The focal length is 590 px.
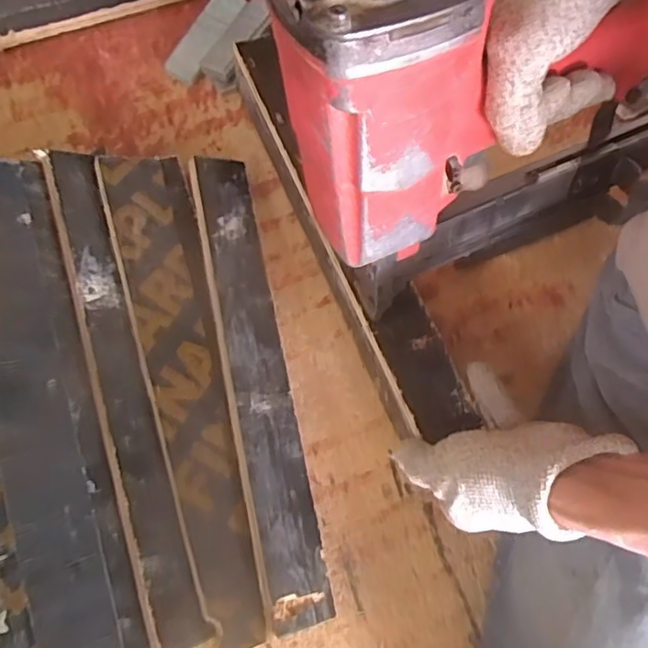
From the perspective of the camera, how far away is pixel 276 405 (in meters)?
0.45

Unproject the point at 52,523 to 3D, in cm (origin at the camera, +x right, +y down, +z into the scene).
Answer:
(-16.1, 11.9, 36.2)

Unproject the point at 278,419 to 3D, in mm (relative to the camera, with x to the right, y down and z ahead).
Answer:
(-33, 72, 443)

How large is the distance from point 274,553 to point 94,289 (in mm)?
226

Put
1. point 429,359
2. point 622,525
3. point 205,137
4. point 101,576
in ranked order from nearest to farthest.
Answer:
point 622,525, point 101,576, point 429,359, point 205,137

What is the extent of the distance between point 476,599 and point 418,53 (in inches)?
15.42

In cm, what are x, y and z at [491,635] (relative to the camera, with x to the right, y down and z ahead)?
(11.6, 21.6, 39.8)

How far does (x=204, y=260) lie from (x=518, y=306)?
0.874 ft

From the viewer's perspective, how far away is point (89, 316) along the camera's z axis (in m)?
0.43

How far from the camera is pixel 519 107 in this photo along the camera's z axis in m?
0.28

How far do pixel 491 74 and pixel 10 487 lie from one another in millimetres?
348

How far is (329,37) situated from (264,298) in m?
0.28

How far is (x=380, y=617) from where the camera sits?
1.432ft

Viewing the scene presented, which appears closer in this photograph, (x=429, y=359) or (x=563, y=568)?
(x=563, y=568)

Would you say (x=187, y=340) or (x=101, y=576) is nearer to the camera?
(x=101, y=576)

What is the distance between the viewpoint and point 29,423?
1.252 feet

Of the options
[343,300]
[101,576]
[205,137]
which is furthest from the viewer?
[205,137]

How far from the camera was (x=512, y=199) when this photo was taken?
1.306ft

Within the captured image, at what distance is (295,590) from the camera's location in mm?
404

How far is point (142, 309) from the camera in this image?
0.43m

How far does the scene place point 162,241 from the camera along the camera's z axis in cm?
46.2

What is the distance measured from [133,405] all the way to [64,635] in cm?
14.5

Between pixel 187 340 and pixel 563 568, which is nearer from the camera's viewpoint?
pixel 563 568
